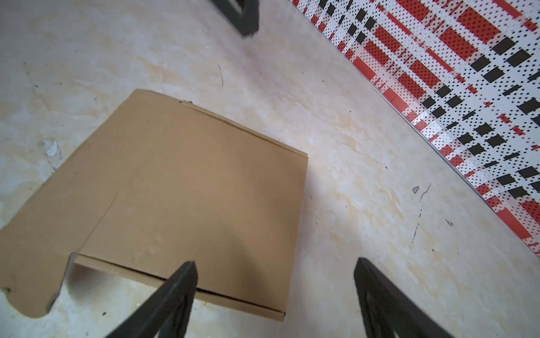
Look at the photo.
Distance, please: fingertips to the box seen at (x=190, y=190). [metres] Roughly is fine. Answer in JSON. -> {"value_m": 0.11}
